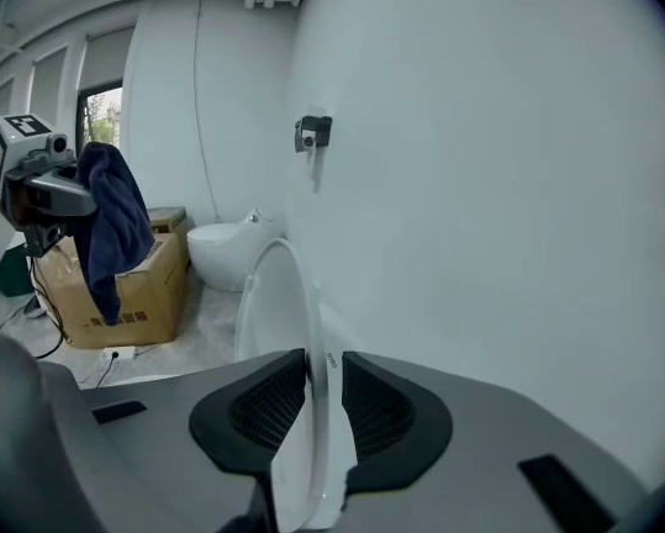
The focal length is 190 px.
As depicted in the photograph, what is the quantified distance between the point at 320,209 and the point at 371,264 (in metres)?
0.399

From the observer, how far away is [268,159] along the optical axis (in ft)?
4.729

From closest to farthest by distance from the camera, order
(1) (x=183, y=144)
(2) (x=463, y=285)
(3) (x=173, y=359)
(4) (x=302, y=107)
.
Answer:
(2) (x=463, y=285), (3) (x=173, y=359), (4) (x=302, y=107), (1) (x=183, y=144)

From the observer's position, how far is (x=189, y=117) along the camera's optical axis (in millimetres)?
1039

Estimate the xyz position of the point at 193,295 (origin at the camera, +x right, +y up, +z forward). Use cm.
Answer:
(-102.0, -22.0, 116.6)

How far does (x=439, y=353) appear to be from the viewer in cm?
30.4

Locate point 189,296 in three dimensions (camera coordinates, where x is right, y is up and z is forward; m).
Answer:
(-1.033, -0.226, 1.139)

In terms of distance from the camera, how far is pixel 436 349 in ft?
1.023

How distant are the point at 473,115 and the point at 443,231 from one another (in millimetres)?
193

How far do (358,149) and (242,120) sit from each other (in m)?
1.415

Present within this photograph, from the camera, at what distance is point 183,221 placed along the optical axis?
4.195ft

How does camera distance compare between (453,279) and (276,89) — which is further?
(276,89)

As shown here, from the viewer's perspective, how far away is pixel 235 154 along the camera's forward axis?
1.329 metres

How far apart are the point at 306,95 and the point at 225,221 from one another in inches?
50.14

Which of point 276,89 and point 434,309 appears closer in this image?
point 434,309

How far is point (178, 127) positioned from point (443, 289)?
6.649ft

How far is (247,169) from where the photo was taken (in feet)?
4.671

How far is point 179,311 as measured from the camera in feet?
3.188

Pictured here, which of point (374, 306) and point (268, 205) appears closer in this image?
point (374, 306)

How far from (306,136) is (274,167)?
3.376 ft

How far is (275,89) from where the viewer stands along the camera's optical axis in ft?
3.849

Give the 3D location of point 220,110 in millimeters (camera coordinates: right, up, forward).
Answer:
(-915, 1286, 1107)

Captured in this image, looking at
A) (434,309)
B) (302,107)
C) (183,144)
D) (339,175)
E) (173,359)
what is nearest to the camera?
(434,309)
